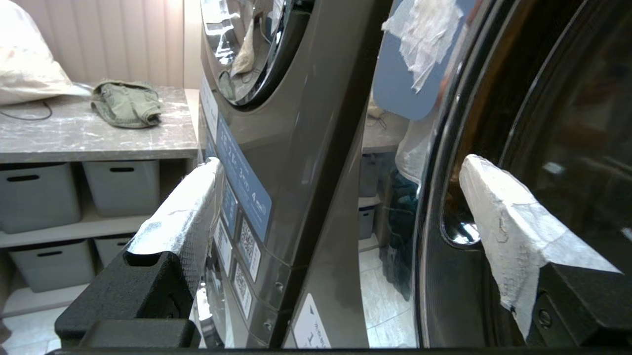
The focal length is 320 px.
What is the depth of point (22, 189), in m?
1.094
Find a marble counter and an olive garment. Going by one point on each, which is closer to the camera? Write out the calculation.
Marble counter: pixel (98, 137), depth: about 107.6 cm
Olive garment: pixel (125, 103), depth: about 118.8 cm
Depths: 107.6 < 118.8
Closer: marble counter
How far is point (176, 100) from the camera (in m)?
1.389
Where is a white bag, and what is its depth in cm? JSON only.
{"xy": [23, 73], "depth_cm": 104.8}
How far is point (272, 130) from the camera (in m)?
0.433
